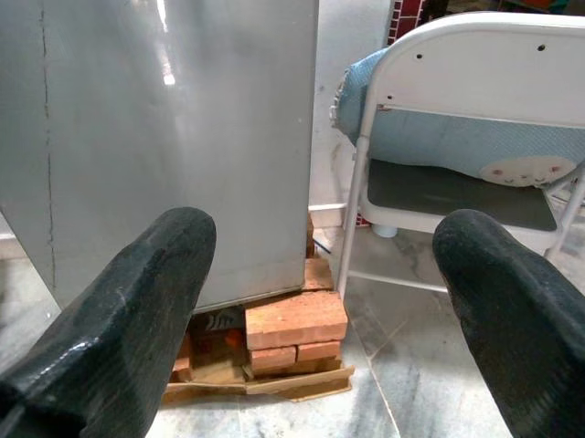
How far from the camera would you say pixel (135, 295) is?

About 0.062 metres.

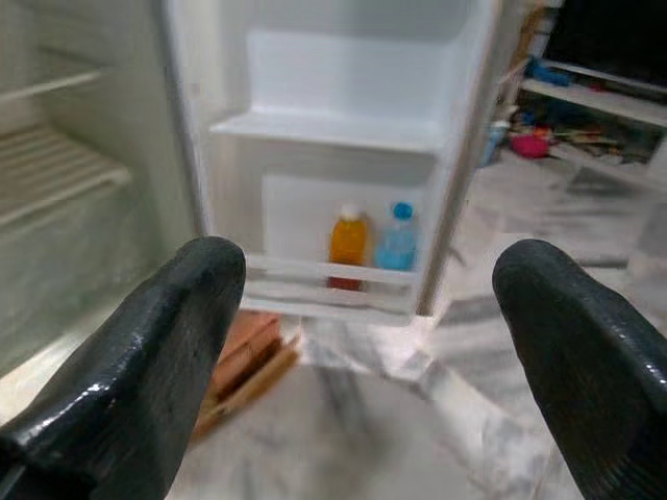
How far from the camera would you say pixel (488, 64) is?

About 0.466 metres.

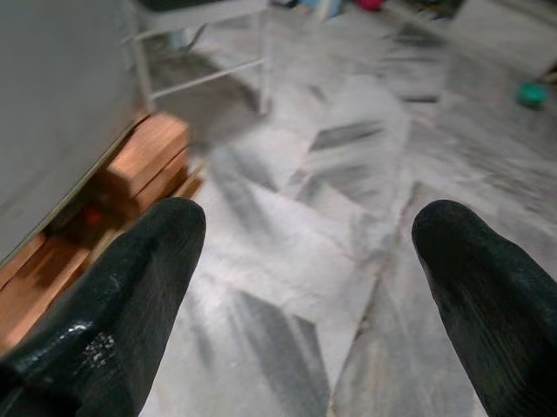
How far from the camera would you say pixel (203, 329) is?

About 0.784 metres.

